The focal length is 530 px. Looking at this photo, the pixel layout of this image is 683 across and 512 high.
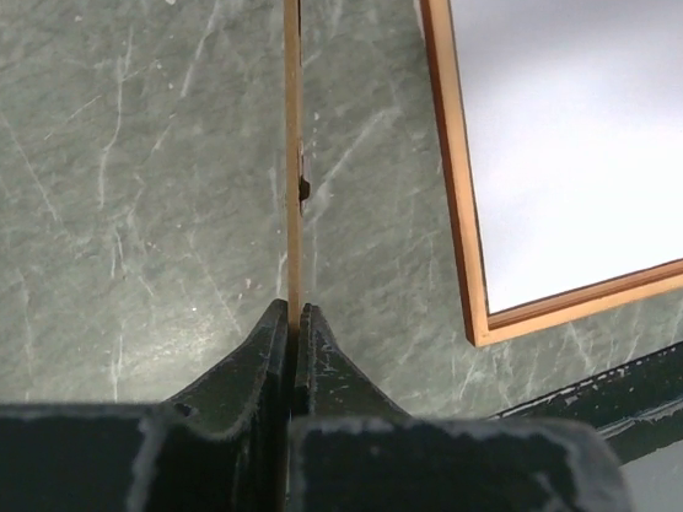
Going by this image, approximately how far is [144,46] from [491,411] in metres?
0.447

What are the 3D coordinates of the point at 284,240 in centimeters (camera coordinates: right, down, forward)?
(-4.8, -1.3, 44.4)

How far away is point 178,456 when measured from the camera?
0.123ft

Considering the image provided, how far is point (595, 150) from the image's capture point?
18.81 inches

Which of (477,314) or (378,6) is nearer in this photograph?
(378,6)

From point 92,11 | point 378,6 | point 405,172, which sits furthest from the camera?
point 405,172

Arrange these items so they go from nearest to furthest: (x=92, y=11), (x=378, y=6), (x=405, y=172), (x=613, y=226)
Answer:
(x=92, y=11) < (x=378, y=6) < (x=405, y=172) < (x=613, y=226)

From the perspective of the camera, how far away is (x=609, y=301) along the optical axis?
501 mm

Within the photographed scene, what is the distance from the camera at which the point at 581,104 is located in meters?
0.464

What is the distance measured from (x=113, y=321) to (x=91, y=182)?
111mm

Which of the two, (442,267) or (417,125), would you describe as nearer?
(417,125)

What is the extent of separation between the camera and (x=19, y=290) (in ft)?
1.295

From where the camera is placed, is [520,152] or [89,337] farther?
[520,152]

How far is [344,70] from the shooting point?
410 millimetres

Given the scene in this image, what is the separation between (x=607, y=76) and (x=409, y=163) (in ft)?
0.630

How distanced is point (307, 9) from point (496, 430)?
410 millimetres

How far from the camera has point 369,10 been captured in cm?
40.3

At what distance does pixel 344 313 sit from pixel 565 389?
0.250 m

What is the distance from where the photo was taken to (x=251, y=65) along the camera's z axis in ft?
1.289

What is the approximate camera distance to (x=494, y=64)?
0.436 meters

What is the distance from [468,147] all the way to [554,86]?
92 mm

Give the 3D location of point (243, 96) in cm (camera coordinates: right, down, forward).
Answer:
(-7.4, -12.1, 39.7)

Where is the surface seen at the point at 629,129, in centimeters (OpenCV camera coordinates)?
(25.8, -11.3, 48.1)
